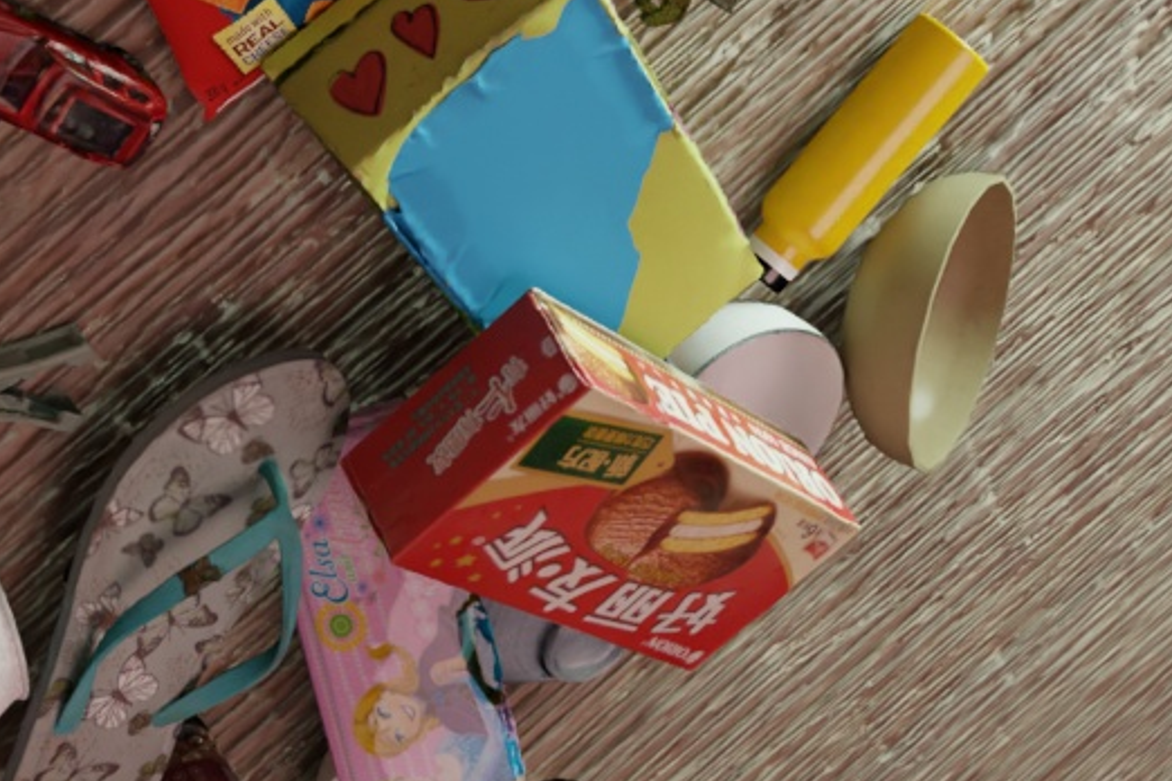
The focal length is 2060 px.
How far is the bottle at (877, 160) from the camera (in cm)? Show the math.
Opposite edges: (964, 40), (765, 277)
Real span ≈ 14.6 cm
Span in the image = sqrt((964 - 765)^2 + (277 - 40)^2) = 309 px
Distance from the camera = focal length * real span / span in the image = 2060 * 14.6 / 309 = 97.3 cm
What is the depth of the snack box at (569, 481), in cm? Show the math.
Opposite edges: (408, 398), (780, 599)
Real span ≈ 18.4 cm
Span in the image = sqrt((780 - 408)^2 + (599 - 398)^2) = 423 px
Distance from the camera = focal length * real span / span in the image = 2060 * 18.4 / 423 = 89.6 cm
